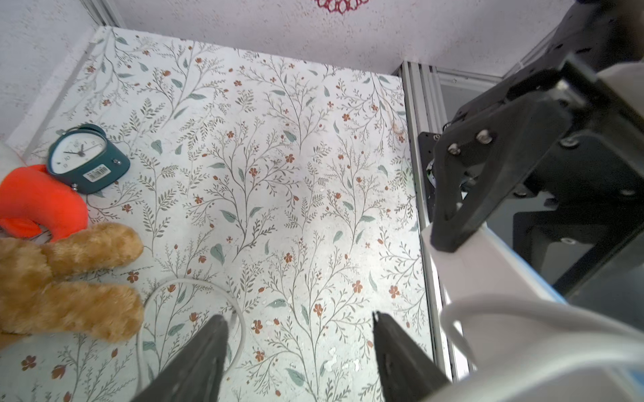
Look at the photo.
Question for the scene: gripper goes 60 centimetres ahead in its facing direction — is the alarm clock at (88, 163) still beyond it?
no

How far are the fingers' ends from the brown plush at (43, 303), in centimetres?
33.8 centimetres

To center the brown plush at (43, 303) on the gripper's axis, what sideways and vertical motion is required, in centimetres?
left: 29.3 centimetres, down: 12.4 centimetres

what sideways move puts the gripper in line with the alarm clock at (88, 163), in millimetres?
left: 328 millimetres

